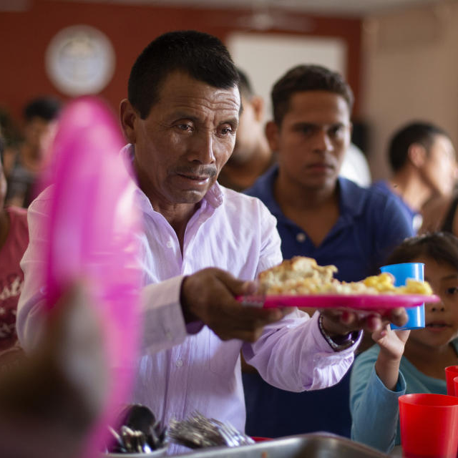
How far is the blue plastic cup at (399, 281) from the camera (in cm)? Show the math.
Endpoints: (401, 263), (405, 330)
True span ~ 12.9 cm
Span in pixels = sqrt((405 - 401)**2 + (330 - 263)**2) = 67 px
Focal length ~ 680 px
Depth = focal length * true span / span in pixels = 680 * 12.9 / 67 = 130.9 cm
